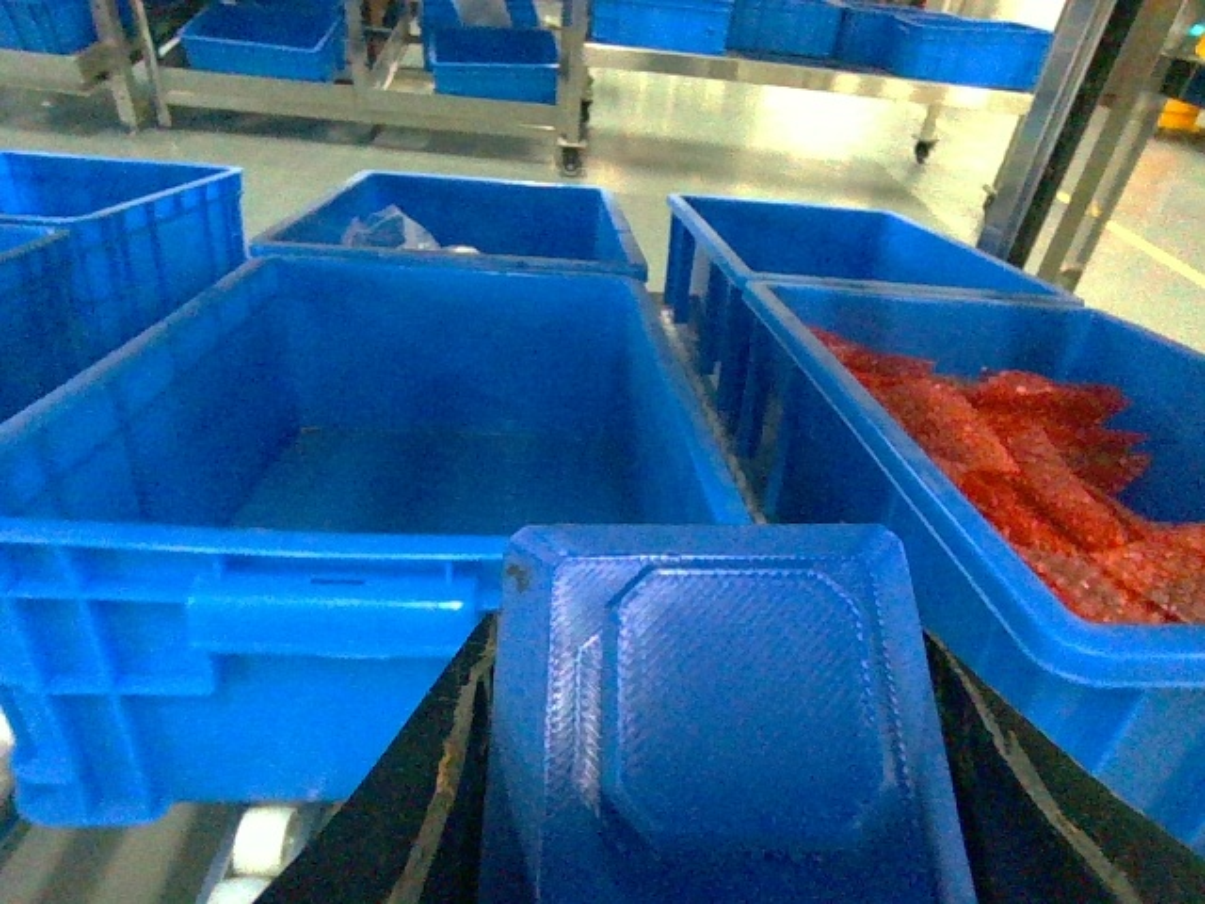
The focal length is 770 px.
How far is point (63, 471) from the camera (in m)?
0.346
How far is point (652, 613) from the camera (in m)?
0.073
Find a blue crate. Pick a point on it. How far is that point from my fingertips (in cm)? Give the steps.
Where the fingertips would meet: pixel (687, 641), depth ≈ 10.0 cm
Blue crate: pixel (680, 667), depth ≈ 7.1 cm
Ahead = object depth − fingertip depth = 7.1 − 10.0 = -2.9 cm
Right of the fingertips ≈ -0.3 cm
Down from the fingertips ≈ -0.4 cm
Distance = √(ahead² + right² + down²) = √((-2.9)² + (-0.3)² + (-0.4)²) = 2.9 cm
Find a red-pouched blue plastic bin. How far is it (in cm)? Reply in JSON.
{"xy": [153, 230], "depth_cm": 80.1}
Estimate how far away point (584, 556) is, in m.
0.075
